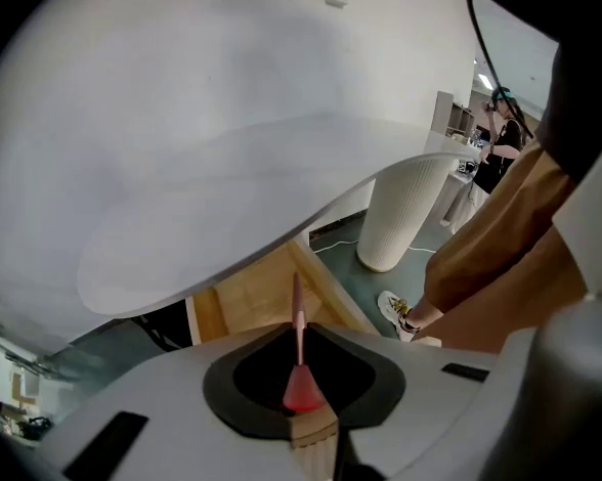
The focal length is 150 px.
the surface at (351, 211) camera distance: 108 centimetres.
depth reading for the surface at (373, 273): 79 centimetres.
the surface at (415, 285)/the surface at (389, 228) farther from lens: The surface at (415, 285).
